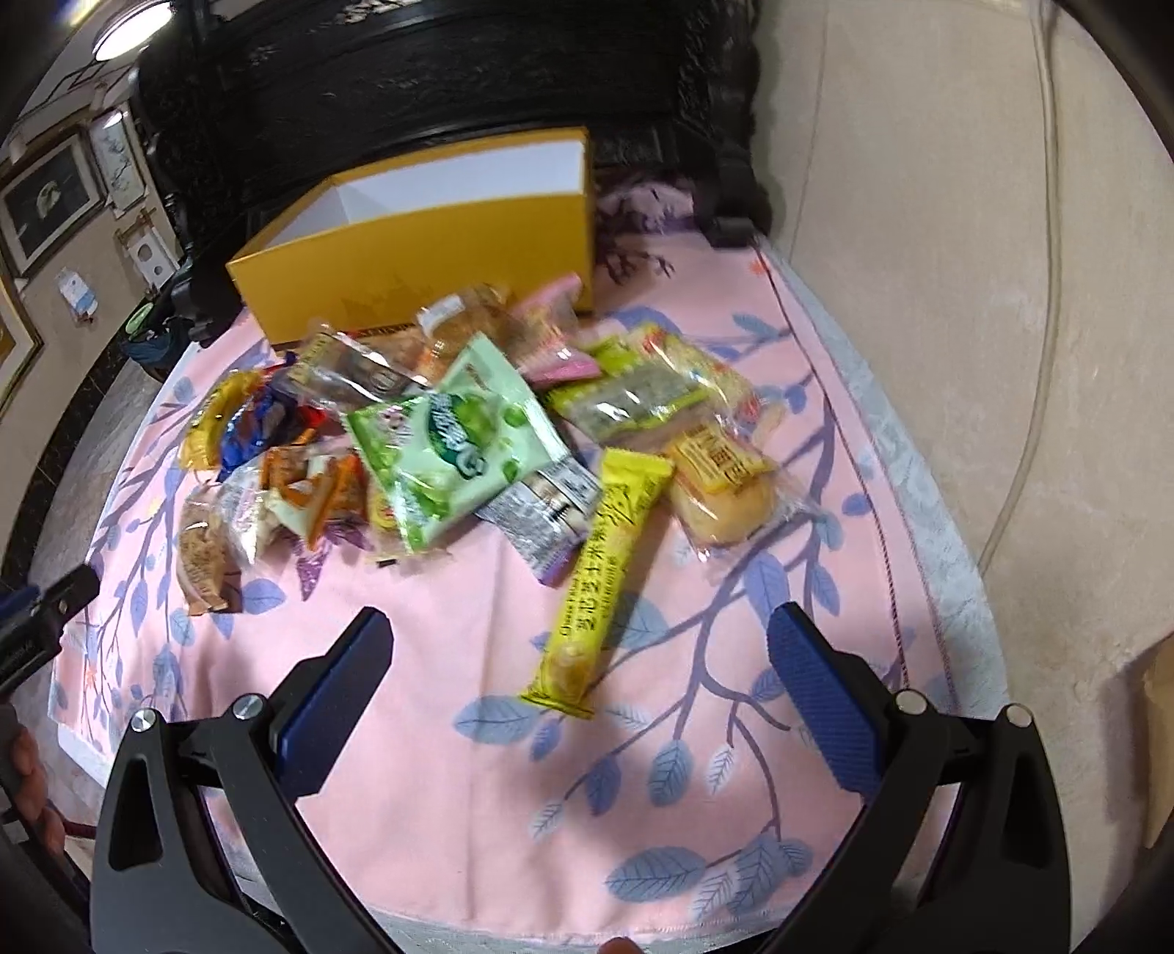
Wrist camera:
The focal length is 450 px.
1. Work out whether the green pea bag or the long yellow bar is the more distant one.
the green pea bag
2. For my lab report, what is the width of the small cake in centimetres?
5.6 cm
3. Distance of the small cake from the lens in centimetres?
22.0 cm
